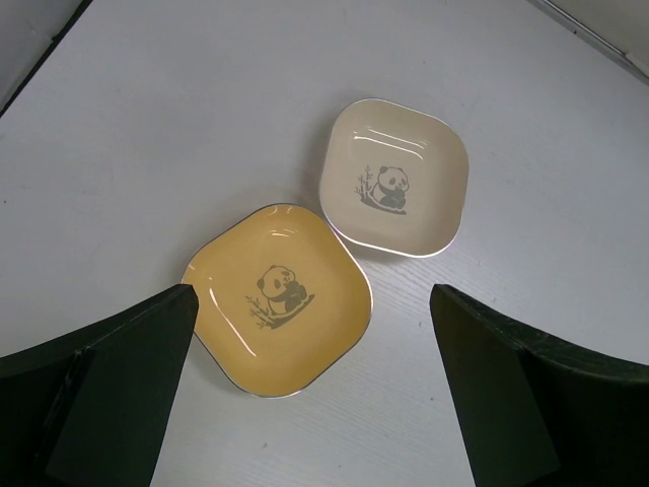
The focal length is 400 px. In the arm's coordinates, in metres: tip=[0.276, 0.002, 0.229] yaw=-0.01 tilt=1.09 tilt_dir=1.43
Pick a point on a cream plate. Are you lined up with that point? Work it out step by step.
Cream plate: at (395, 172)
Spot straight below the gripper: (265, 309)
Gap right in the picture ≈ 0.128 m
Gap up in the picture ≈ 0.136 m
Picture right, in the arm's axes = (cos(yaw), sin(yaw)) = (cos(-0.01), sin(-0.01)) = (1.000, -0.010)
Picture up, in the arm's axes = (-sin(yaw), cos(yaw)) = (0.010, 1.000)
Move = gap right × picture right + gap up × picture up = 0.128 × (1.000, -0.010) + 0.136 × (0.010, 1.000) = (0.129, 0.135) m
Goal = tip + move = (0.276, 0.002) + (0.129, 0.135) = (0.405, 0.137) m
Distance to move = √(0.129² + 0.135²) = 0.187 m
Lined up (within 0.02 m)? 0.187 ≥ 0.02, so no
